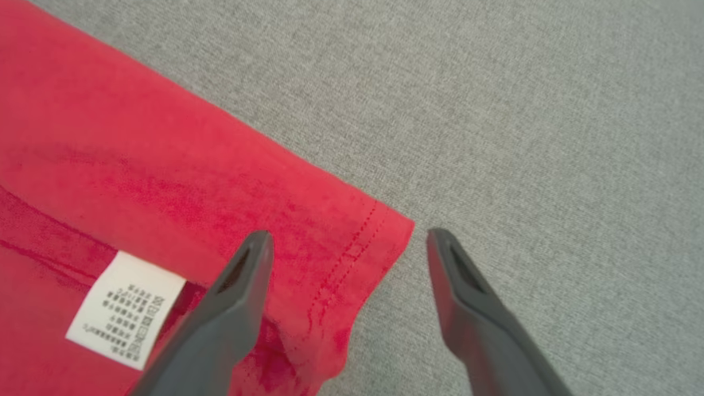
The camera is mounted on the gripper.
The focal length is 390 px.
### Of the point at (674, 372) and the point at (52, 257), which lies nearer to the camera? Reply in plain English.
The closer one is the point at (52, 257).

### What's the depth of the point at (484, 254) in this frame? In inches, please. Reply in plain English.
That's 6.7 in.

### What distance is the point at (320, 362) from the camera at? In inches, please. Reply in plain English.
About 5.5 in.

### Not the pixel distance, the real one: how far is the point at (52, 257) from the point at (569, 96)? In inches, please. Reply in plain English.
I'd say 9.4 in.

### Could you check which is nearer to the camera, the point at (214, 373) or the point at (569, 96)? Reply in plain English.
The point at (214, 373), it seems.

